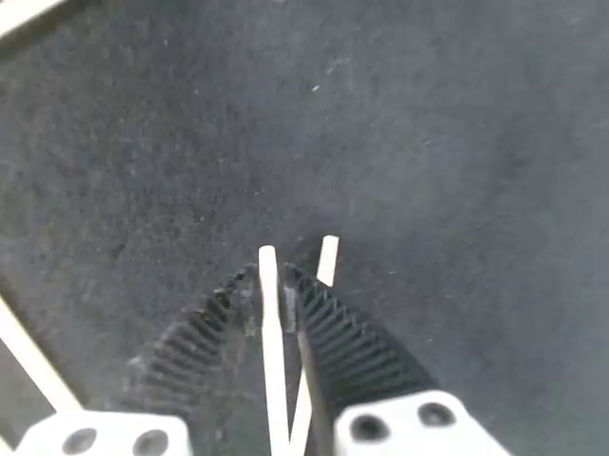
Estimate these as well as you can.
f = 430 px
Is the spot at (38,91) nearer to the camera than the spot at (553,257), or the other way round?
The spot at (38,91).
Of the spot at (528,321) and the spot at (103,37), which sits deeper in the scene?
The spot at (528,321).
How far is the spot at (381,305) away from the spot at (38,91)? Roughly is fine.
13 centimeters.
